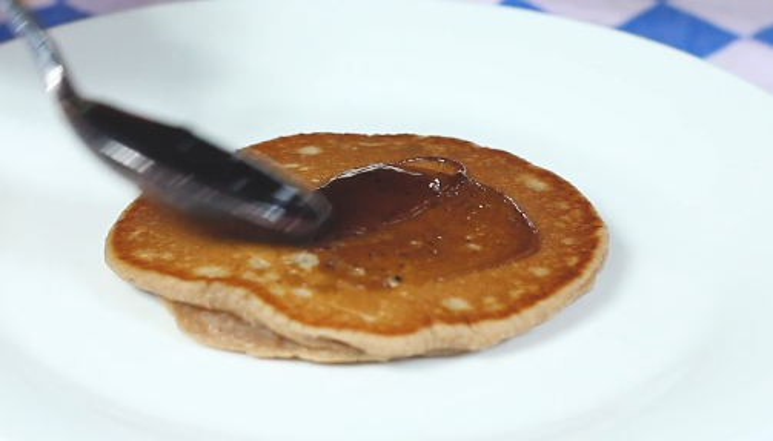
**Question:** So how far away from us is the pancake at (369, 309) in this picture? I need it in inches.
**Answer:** 12.3

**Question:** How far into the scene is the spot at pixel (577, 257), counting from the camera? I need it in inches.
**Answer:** 13.2

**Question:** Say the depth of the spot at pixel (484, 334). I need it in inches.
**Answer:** 12.3

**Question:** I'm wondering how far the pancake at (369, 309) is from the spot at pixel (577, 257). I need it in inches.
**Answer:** 2.2

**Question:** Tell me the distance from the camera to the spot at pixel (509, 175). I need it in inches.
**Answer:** 14.7

